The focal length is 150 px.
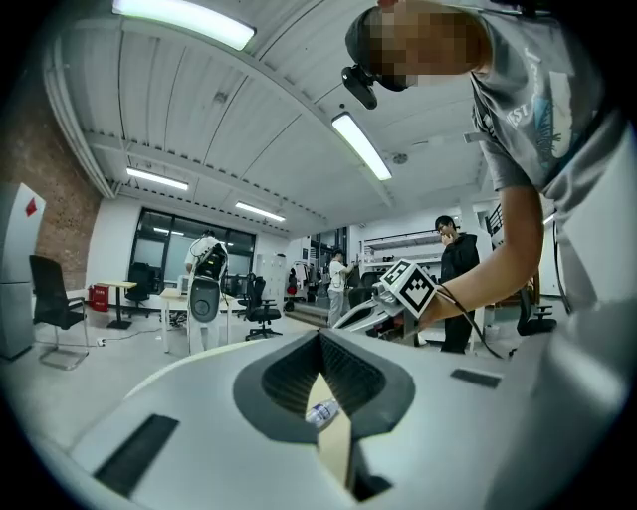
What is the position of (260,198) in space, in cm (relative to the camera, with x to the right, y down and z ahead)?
(-125.8, -125.2, 302.6)

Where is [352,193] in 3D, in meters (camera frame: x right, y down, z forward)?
(0.763, -1.380, 3.123)

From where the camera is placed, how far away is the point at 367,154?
1559 mm

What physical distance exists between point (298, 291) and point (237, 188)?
422.6 centimetres

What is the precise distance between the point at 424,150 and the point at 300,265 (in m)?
5.209

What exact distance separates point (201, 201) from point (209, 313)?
366.7 cm

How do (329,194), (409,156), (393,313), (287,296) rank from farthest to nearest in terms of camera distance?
(287,296) > (329,194) > (409,156) > (393,313)

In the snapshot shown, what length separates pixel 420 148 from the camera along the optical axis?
168.9 cm

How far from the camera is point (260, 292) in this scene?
400.7 cm

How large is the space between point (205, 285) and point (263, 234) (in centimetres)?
428.2

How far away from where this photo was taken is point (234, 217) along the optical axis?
4.423 m

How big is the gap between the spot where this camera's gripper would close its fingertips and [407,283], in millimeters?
169

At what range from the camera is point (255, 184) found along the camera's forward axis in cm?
281.8

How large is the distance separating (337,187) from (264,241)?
343.7 cm

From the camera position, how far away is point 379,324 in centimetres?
21.8

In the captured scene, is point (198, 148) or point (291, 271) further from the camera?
point (291, 271)

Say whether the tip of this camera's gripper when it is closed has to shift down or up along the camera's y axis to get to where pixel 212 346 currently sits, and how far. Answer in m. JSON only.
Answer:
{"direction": "down", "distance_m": 1.078}

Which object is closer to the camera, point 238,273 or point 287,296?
point 238,273

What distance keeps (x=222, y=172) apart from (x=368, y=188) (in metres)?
2.927

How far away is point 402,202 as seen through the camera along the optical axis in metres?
3.231

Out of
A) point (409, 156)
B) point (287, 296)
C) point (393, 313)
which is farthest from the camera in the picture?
point (287, 296)

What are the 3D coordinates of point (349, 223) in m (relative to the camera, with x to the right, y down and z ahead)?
(0.913, -0.943, 4.222)

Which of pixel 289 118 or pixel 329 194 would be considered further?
pixel 329 194

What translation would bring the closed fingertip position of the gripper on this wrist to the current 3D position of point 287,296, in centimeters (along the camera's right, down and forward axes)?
(-119.2, 147.9, 544.4)

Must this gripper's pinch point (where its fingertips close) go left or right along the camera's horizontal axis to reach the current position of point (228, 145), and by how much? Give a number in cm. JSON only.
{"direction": "left", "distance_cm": 136.5}

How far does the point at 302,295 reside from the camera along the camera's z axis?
5807mm

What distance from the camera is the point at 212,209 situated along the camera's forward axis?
389.0cm
